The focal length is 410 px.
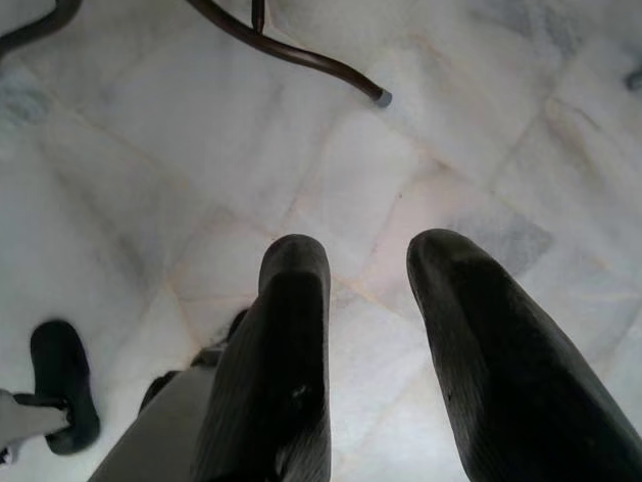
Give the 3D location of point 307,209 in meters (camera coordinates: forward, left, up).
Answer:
(0.638, 0.021, 0.048)

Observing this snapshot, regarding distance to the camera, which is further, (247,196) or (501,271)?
(247,196)

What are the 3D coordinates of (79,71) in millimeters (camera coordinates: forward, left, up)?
(623, 369, 258)

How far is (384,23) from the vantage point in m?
0.650

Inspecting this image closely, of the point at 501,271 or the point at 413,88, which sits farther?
the point at 413,88

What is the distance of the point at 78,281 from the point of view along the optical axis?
0.617 metres

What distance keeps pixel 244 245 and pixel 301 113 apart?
0.221 m

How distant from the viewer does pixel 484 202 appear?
2.152 ft

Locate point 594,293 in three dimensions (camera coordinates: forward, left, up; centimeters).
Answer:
(66.6, -44.3, -8.5)

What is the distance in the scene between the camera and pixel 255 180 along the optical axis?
2.057 feet

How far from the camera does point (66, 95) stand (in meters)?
0.621

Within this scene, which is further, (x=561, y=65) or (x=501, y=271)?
(x=561, y=65)

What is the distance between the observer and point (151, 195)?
0.622m

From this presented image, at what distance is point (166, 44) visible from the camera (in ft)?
2.073

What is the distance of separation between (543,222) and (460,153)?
174mm

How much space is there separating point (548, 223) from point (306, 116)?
0.421m

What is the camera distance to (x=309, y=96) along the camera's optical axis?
0.636 meters

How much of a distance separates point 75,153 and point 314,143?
36.3 cm

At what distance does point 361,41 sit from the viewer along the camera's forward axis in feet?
2.117

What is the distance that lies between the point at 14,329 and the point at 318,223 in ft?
1.565

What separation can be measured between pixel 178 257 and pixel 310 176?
237mm
